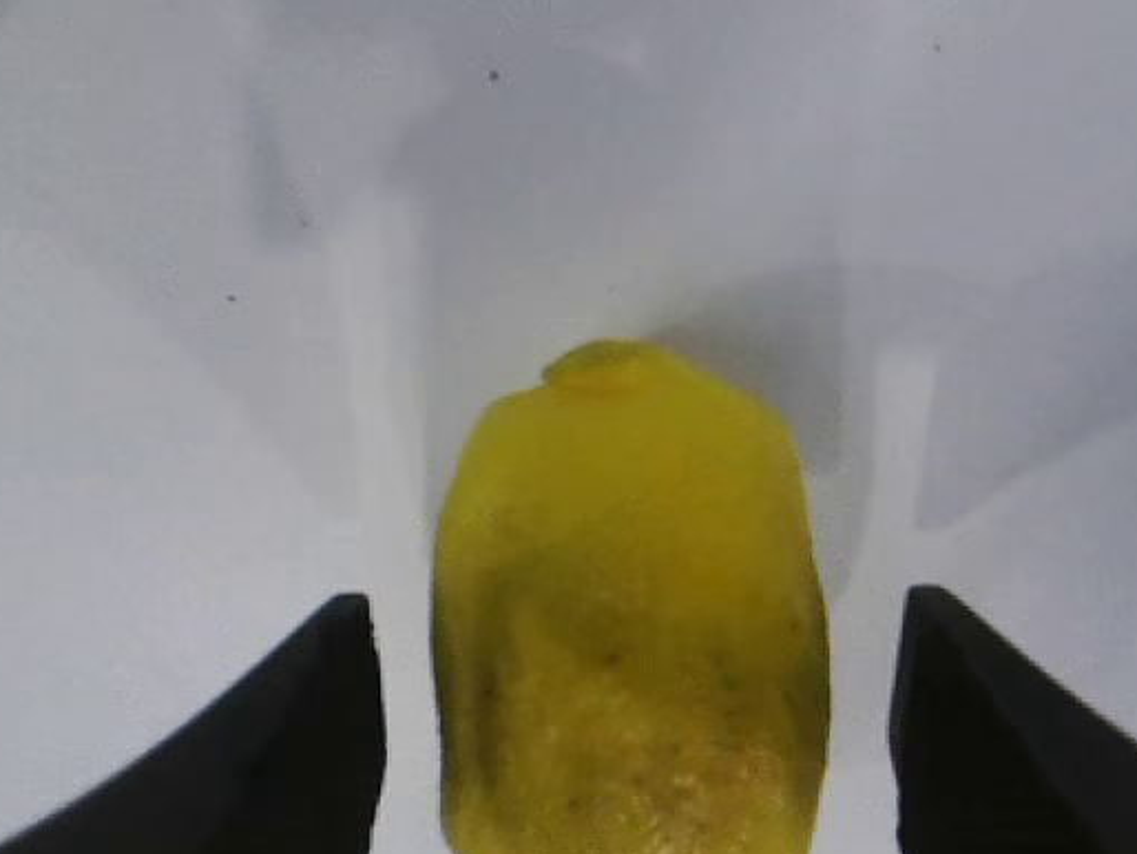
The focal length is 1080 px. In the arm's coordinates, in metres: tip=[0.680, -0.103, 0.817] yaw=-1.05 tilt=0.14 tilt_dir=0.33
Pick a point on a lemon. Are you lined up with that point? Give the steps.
Lemon: pixel (629, 709)
Spot straight below the gripper: (633, 665)
Gap right in the image ≈ -0.001 m
Gap up in the image ≈ 0.008 m, ignoring height (the point only appears below the landing spot because of the viewpoint)
Image right, in the arm's axes = (cos(yaw), sin(yaw)) = (cos(-1.05), sin(-1.05)) = (0.498, -0.867)
Image up, in the arm's axes = (-sin(yaw), cos(yaw)) = (0.867, 0.498)
Move = gap right · image right + gap up · image up = -0.001 · (0.498, -0.867) + 0.008 · (0.867, 0.498) = (0.006, 0.005) m
Goal = tip + move = (0.680, -0.103) + (0.006, 0.005) = (0.686, -0.098) m
Length of the move = √(0.006² + 0.005²) = 0.008 m
Lined up (within 0.02 m)? 0.008 < 0.02, so yes
